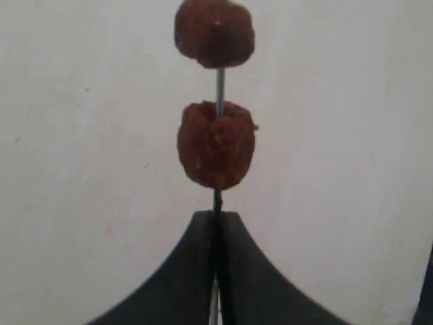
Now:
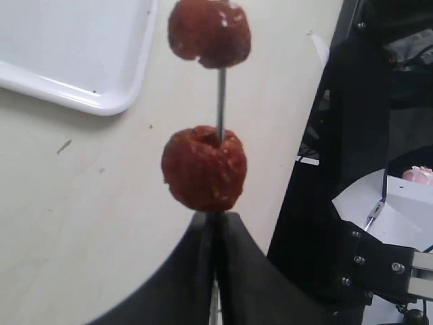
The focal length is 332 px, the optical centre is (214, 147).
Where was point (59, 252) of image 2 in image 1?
[268, 76]
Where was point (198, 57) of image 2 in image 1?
moved
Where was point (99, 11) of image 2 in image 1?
out of view
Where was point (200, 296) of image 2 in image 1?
on the gripper
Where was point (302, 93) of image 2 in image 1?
out of view
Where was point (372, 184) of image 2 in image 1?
out of view
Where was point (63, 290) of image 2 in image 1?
[278, 109]
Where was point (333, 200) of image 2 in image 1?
out of view
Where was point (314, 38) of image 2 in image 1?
out of view
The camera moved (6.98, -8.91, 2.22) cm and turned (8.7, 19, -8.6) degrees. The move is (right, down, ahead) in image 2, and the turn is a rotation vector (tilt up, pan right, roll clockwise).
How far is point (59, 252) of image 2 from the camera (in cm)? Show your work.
Same point in image 1: (268, 76)
Lens distortion: small
Without the rotation = (268, 76) rotated by (-8.7, -19, 8.6) degrees = (163, 128)
Disparity in y = 128 - 252 = -124 px
Pixels from centre = 128 - 147 = -19 px
Depth = (focal length * move down - pixels from centre * move ahead) / disparity = (332 * (-8.91) - (-19) * 2.22) / (-124) = (-2958.12 - (-42.18)) / (-124) = -2915.94 / (-124) = 23.5 cm
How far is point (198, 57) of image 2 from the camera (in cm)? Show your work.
Same point in image 1: it moved, so can't triangulate
Depth by eye ~ 9.7 cm
